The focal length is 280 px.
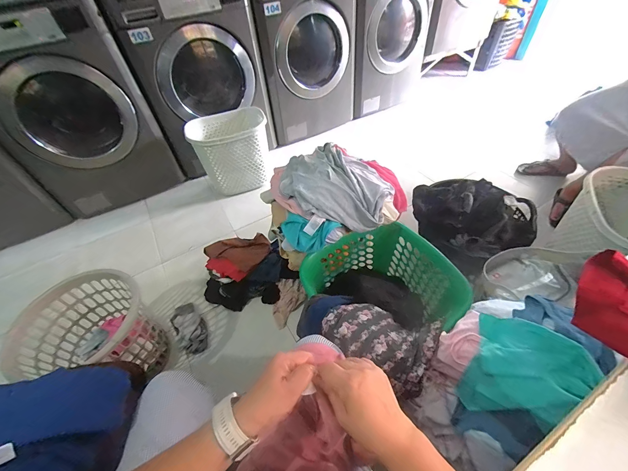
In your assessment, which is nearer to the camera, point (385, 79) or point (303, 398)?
point (303, 398)

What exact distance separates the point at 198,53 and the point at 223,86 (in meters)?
0.22

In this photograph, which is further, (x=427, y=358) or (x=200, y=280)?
(x=200, y=280)

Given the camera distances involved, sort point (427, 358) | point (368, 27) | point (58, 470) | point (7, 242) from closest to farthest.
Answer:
1. point (58, 470)
2. point (427, 358)
3. point (7, 242)
4. point (368, 27)

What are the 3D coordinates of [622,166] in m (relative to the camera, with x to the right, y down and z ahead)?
(1.141, -0.254, 1.025)

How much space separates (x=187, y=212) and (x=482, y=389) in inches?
63.57

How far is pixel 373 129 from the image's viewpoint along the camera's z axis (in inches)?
85.32

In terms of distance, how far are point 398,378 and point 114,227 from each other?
5.410ft

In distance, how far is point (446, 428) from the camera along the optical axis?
2.009 ft

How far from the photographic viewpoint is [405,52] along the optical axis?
6.809 ft

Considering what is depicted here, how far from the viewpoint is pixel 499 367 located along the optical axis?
1.824ft

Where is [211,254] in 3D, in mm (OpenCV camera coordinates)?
(-430, 80, 1170)

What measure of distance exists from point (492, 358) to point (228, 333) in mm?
941

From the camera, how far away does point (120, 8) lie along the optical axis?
1.25 m

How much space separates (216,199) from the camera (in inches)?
66.58

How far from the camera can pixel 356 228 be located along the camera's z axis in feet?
2.70

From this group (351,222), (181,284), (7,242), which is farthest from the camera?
(7,242)

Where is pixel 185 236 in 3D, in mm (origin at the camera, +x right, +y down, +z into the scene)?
(-653, 6, 1409)

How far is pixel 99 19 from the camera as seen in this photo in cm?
121.5

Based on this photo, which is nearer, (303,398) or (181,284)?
(303,398)

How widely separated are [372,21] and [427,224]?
1491 mm

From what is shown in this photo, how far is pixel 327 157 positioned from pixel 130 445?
0.82 meters

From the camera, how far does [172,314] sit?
47.41 inches
